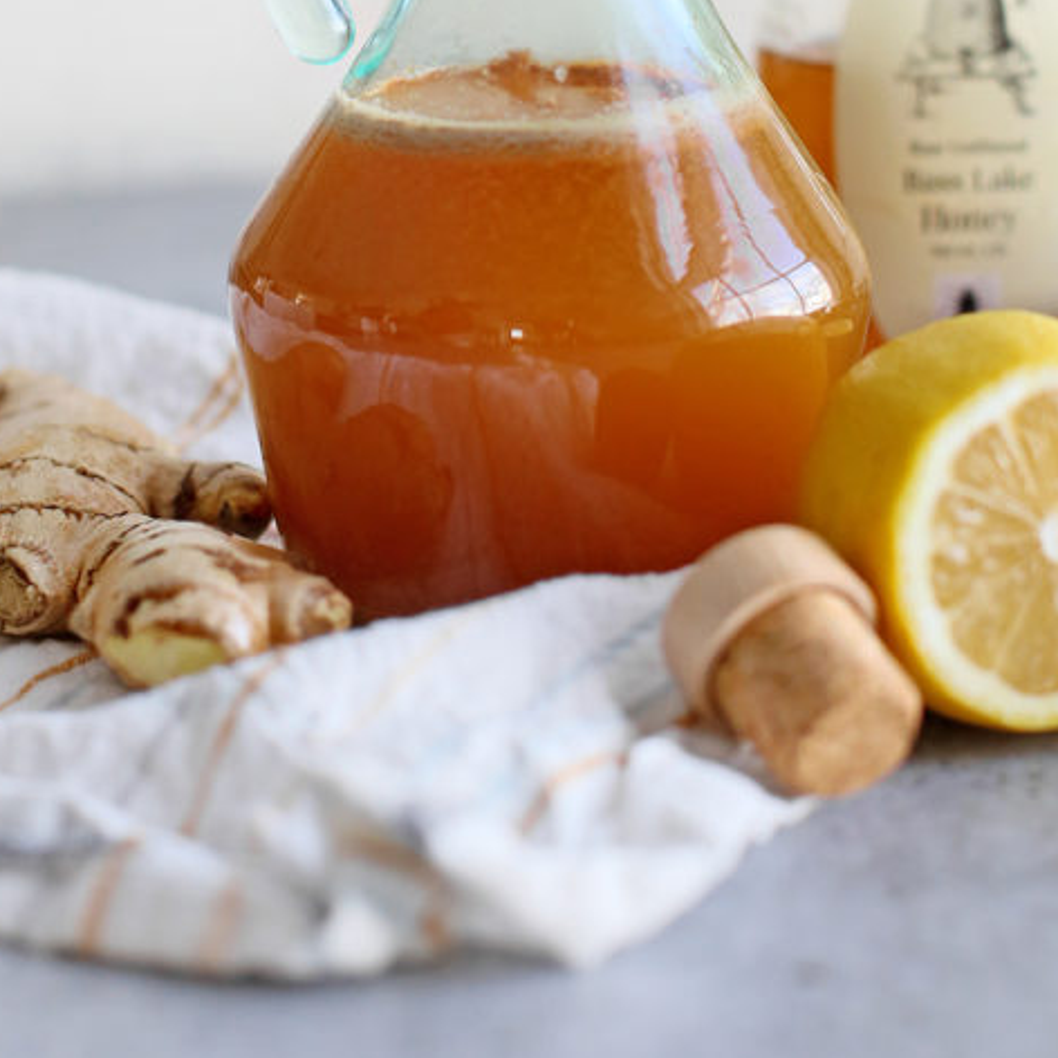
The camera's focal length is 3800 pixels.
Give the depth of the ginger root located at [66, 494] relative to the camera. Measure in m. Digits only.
0.659
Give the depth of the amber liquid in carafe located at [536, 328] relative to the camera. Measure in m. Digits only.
0.612
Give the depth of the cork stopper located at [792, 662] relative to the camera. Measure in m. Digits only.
0.577
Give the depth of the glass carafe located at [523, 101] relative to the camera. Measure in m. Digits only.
0.634
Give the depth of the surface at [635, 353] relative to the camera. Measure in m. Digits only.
0.613
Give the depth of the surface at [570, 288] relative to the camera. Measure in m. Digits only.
0.615
